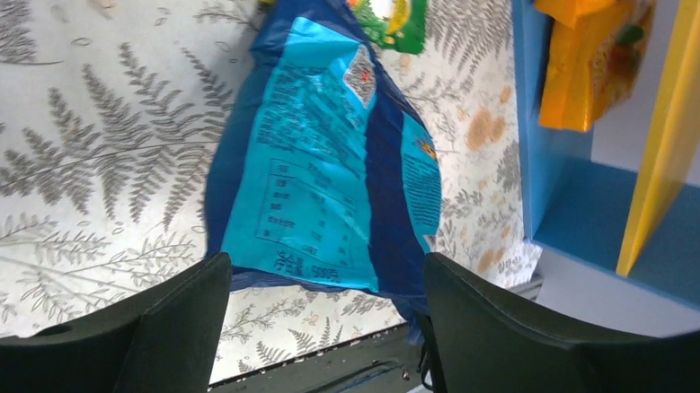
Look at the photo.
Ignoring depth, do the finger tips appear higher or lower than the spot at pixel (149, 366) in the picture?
higher

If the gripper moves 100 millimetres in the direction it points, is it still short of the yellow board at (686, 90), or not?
yes

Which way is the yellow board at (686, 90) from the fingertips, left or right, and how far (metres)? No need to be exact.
right by 0.33 metres

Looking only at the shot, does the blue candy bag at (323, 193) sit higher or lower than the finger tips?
higher

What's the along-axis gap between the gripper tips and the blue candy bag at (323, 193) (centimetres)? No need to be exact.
5 centimetres

